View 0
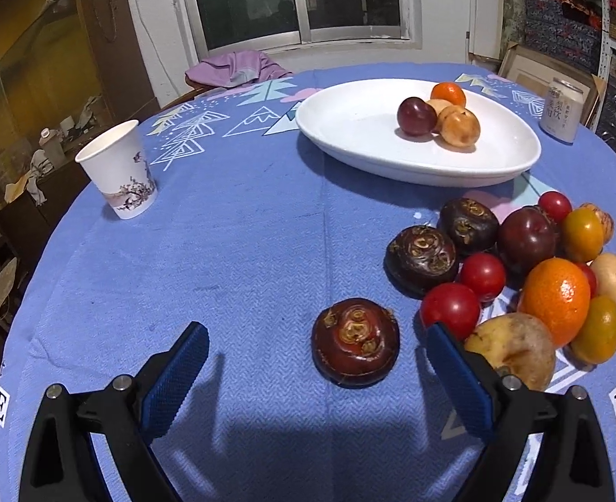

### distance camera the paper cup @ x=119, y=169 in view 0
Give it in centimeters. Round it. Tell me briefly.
About 20 centimeters from the camera.

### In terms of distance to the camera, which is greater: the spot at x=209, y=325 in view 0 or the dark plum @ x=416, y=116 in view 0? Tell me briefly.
It would be the dark plum @ x=416, y=116 in view 0.

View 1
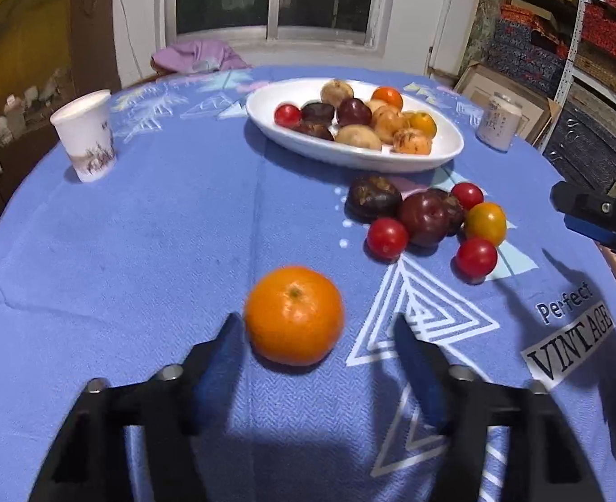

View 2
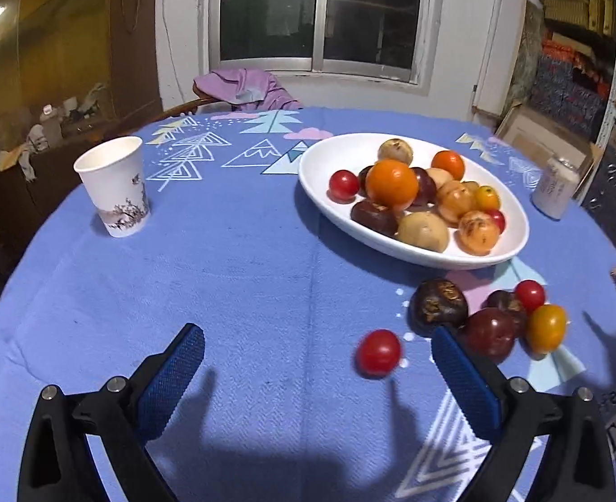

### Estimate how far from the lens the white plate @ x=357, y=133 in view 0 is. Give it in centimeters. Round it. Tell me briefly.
Looks like 27 centimeters.

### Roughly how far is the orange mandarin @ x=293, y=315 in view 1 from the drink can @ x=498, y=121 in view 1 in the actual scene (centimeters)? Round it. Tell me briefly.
roughly 43 centimeters

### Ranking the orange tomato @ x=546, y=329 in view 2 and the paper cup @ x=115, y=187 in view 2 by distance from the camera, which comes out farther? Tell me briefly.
That's the paper cup.

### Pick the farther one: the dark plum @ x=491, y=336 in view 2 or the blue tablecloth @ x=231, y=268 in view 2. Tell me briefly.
The blue tablecloth, I'd say.

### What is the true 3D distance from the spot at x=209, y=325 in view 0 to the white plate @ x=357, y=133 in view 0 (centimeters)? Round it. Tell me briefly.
The distance is about 23 centimeters.

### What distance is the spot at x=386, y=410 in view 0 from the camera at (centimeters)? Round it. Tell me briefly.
About 11 centimeters.

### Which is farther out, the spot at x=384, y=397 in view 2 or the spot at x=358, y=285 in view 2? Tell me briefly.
The spot at x=358, y=285 in view 2 is more distant.

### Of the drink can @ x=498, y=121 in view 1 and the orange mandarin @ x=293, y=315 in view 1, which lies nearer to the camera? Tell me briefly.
The orange mandarin sits closer.

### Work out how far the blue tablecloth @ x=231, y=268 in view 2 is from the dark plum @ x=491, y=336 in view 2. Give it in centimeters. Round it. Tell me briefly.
I get 19 centimeters.

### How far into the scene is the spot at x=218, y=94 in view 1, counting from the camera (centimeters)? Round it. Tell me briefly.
Depth: 39 centimeters.

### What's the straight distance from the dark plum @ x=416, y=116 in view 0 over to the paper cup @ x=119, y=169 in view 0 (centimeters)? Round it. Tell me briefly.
Close to 28 centimeters.

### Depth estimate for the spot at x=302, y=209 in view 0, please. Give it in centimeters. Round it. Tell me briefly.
The depth is 21 centimeters.

